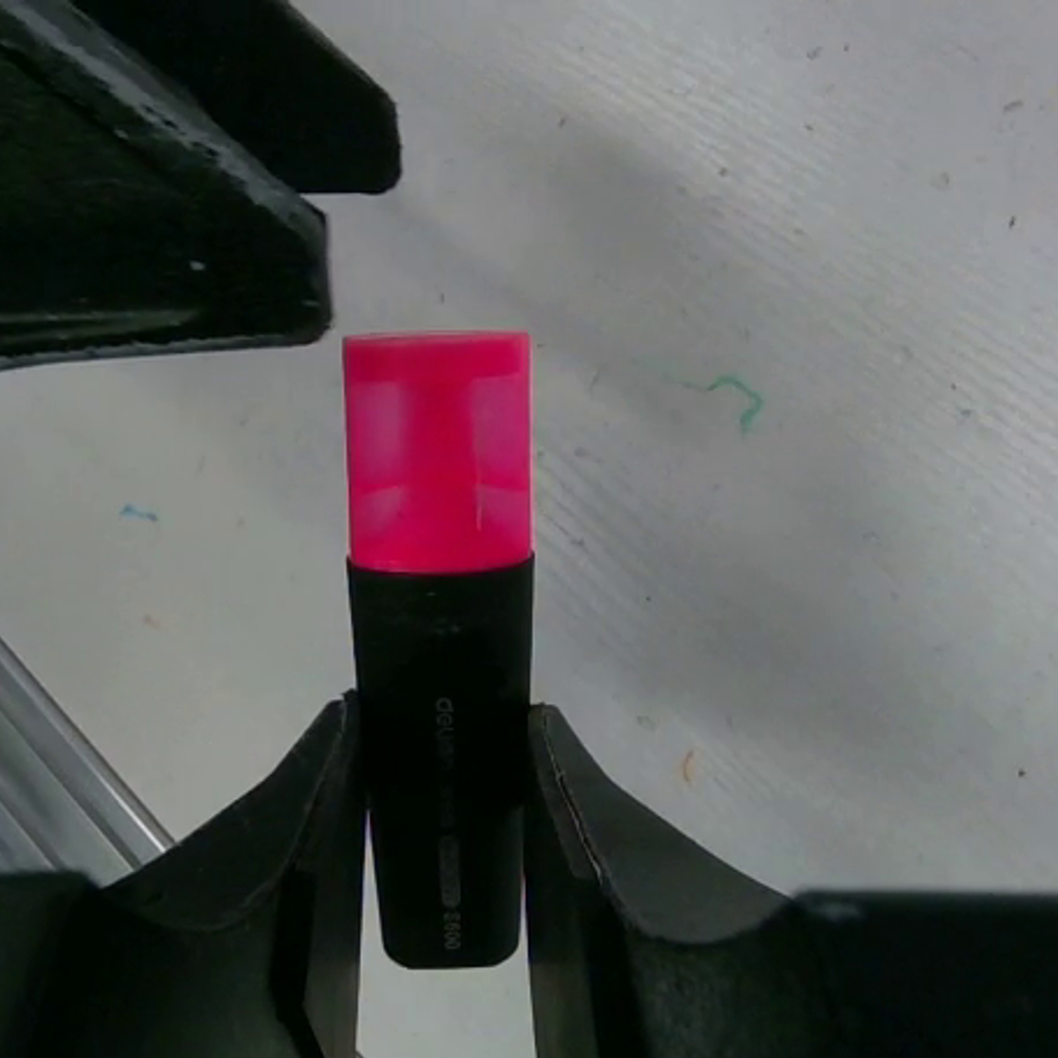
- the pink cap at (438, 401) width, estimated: 0.025 meters.
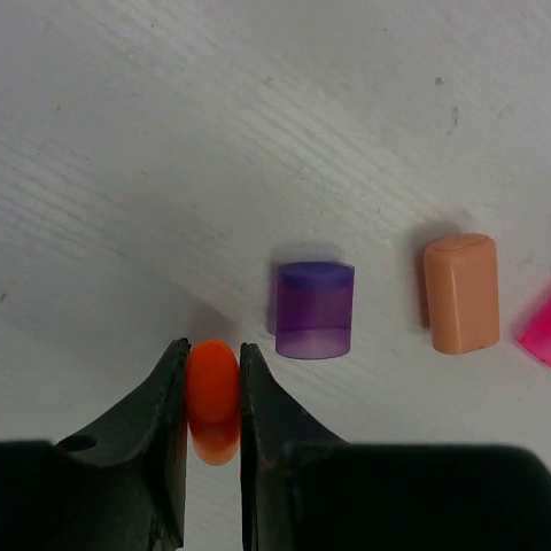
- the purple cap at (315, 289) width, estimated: 0.025 meters.
